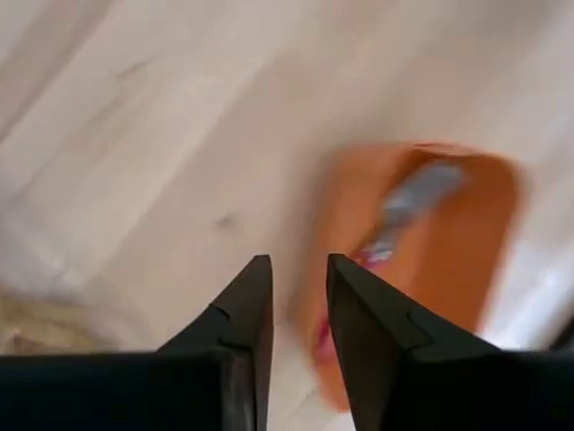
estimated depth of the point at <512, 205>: 0.324 m.
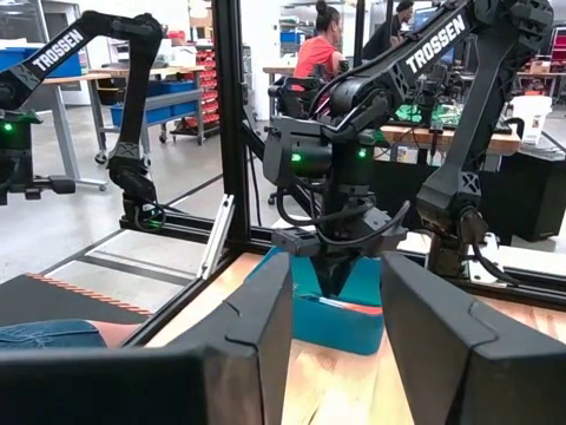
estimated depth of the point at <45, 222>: 2.898 m.
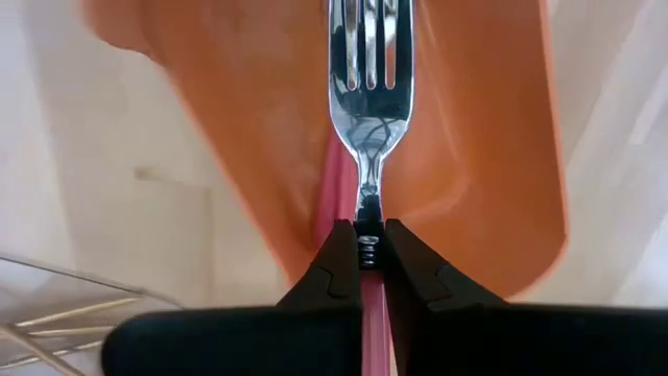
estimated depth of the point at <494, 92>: 0.182 m.
